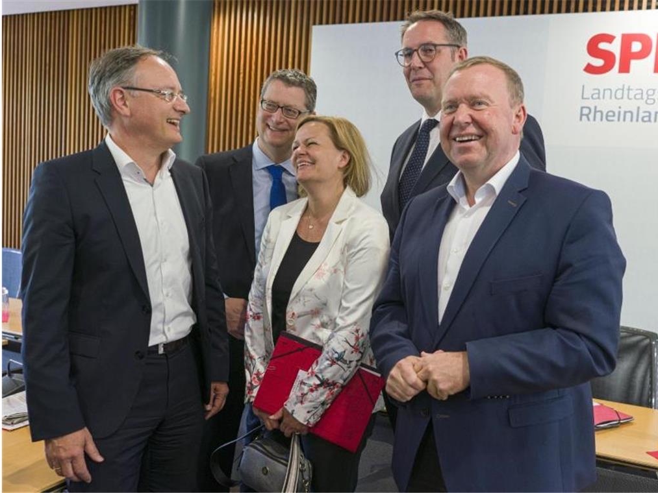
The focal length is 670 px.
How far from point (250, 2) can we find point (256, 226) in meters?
5.07

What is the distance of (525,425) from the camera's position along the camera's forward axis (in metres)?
1.77

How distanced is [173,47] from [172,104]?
9.65 feet

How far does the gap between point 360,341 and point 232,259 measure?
2.75ft

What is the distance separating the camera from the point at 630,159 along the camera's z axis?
464 centimetres

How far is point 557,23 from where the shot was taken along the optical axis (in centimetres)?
484

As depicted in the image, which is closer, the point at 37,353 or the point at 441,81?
the point at 37,353

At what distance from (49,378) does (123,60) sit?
3.63ft

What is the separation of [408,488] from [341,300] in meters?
0.76

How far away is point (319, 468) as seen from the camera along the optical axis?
8.17 ft

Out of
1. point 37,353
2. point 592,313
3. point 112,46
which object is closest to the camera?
point 592,313

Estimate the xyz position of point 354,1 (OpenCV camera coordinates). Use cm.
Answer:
(26, -248, 679)

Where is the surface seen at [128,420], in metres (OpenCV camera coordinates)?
(-0.66, 0.58, 2.24)

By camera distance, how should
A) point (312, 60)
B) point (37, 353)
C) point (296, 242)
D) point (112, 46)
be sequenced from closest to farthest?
1. point (37, 353)
2. point (296, 242)
3. point (312, 60)
4. point (112, 46)

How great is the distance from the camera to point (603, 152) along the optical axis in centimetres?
472

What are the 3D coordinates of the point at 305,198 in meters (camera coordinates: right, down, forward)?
(-0.10, -0.20, 2.84)

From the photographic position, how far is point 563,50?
15.8 feet

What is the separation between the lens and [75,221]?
2.12 metres

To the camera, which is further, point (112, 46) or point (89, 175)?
point (112, 46)

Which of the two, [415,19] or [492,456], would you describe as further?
[415,19]

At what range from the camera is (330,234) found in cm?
258

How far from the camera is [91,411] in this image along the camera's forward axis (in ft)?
7.19

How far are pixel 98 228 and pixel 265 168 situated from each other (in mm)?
1052
